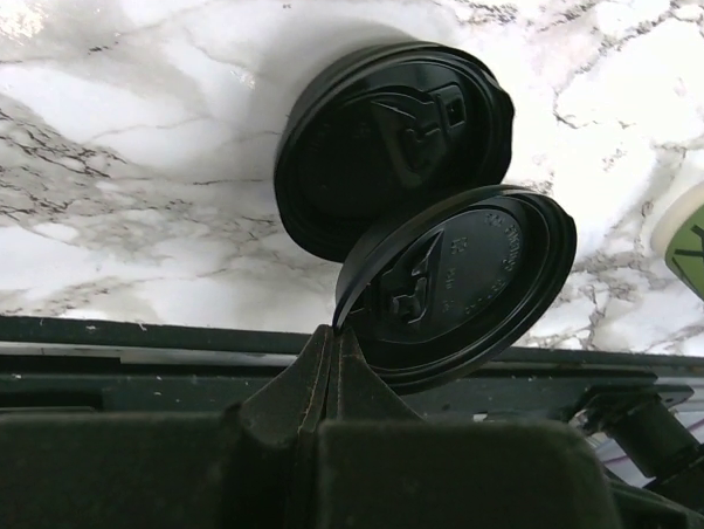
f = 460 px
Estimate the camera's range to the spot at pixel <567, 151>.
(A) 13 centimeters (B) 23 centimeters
(B)
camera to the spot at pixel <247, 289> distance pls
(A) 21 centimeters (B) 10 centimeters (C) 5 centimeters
(A)
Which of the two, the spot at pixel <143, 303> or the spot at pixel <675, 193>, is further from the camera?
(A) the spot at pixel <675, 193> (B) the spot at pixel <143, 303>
(A)
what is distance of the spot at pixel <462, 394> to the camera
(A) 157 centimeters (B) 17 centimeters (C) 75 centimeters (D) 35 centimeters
(D)
